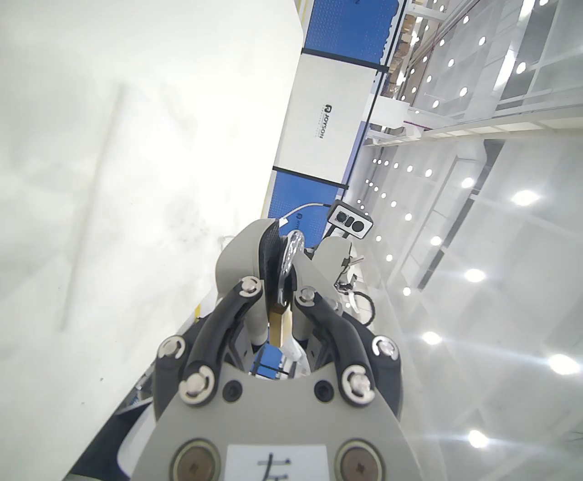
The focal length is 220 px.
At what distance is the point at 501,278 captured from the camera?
2.952 m

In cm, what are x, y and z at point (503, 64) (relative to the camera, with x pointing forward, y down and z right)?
(306.5, -284.4, 357.2)

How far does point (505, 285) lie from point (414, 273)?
1797 mm

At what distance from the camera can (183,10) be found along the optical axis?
0.547 ft

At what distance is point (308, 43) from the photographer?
7.337 feet

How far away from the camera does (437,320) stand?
12.611 feet

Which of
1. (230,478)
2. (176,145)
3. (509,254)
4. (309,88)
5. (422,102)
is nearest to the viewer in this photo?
(230,478)

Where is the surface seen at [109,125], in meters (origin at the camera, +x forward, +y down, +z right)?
(0.148, -0.082, -0.124)

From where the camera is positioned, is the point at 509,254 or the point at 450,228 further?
the point at 450,228

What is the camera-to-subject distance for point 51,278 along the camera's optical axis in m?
0.142

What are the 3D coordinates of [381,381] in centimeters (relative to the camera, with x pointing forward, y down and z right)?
(6.4, 4.2, 3.0)

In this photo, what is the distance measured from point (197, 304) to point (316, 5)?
303.1 cm

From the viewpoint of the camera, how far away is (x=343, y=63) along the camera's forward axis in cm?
228.5

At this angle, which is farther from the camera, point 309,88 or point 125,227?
point 309,88

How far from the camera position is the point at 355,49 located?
7.094ft

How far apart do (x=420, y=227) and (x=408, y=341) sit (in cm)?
246.7

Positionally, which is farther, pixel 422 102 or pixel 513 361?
pixel 422 102

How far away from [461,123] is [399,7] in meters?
2.945

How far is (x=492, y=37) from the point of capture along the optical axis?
3291 millimetres

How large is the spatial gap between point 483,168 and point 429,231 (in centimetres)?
146.5

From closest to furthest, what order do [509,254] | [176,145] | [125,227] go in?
[125,227], [176,145], [509,254]

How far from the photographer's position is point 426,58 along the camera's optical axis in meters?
5.106

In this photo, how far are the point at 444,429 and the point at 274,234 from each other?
4997 millimetres
